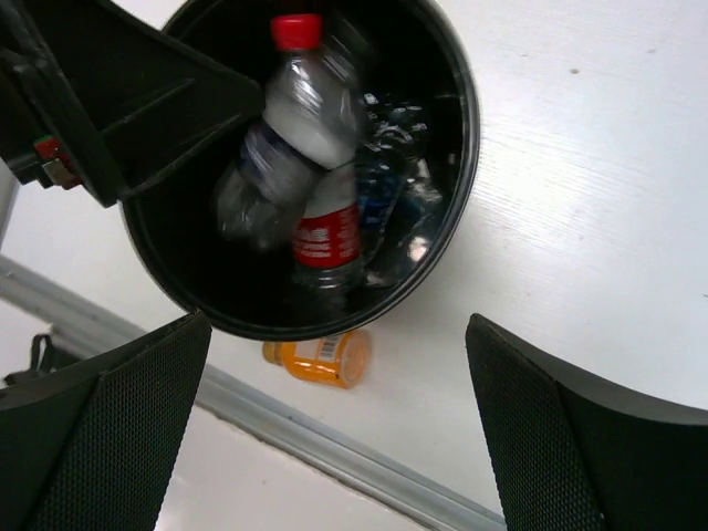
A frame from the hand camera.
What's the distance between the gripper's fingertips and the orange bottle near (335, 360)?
Approximately 30.8 centimeters
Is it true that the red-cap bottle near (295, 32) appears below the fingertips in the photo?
No
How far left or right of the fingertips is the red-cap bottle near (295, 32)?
Left: 3.4 centimeters
